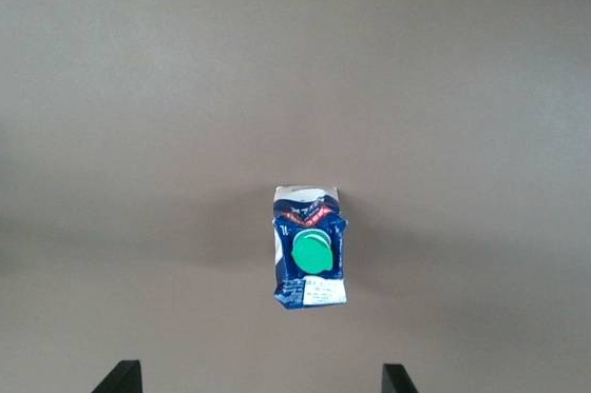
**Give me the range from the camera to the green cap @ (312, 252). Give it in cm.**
about 31.9 cm

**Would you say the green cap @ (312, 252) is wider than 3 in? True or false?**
false

